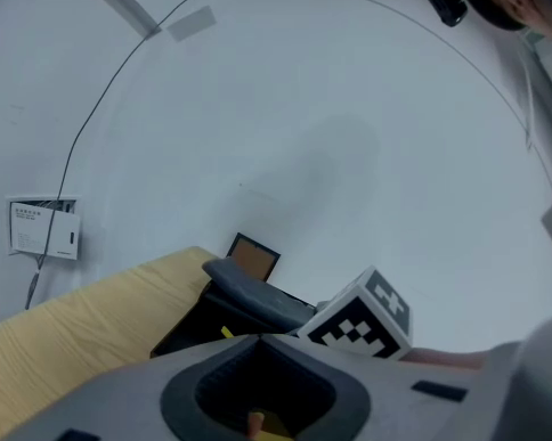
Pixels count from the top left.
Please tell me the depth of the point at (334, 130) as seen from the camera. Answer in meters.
0.504
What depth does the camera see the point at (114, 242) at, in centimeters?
53.6
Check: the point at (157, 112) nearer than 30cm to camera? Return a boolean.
false
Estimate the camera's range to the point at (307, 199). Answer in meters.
0.514
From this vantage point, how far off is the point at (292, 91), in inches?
19.9
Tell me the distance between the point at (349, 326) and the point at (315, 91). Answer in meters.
0.636
